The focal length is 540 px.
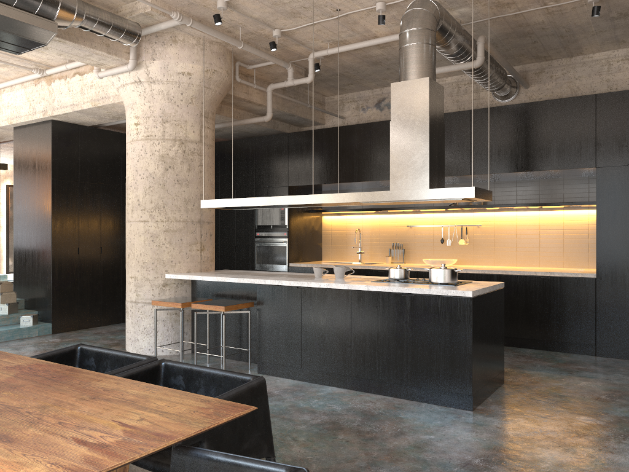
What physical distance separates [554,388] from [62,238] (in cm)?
658

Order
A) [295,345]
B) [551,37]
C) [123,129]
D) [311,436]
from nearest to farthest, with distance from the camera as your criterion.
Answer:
1. [311,436]
2. [295,345]
3. [551,37]
4. [123,129]

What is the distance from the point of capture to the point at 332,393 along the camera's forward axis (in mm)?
4782

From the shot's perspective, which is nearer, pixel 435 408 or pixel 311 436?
pixel 311 436

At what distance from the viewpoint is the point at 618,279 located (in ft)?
20.2

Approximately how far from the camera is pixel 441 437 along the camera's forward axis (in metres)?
3.74

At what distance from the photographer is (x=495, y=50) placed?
241 inches

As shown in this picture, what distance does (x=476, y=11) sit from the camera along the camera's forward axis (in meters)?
5.86

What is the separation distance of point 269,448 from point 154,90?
16.0 feet

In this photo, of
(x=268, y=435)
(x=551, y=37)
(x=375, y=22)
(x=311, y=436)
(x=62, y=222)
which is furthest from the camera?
(x=62, y=222)

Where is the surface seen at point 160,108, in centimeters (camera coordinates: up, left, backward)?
(148, 179, -631)

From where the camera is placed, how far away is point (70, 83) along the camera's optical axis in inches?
283

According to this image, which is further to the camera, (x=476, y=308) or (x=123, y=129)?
(x=123, y=129)

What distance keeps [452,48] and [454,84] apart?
2668mm

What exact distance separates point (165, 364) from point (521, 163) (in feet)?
17.6

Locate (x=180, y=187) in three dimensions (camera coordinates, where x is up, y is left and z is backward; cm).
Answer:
(57, 156, -637)

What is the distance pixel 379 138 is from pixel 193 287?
11.0 feet

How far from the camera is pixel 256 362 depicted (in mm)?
5901

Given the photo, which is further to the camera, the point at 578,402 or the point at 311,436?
the point at 578,402

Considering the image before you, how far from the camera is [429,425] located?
13.0ft

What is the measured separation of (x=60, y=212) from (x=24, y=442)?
6.76m

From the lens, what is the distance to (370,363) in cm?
477

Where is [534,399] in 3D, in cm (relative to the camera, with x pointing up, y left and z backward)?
(-138, -187, -462)
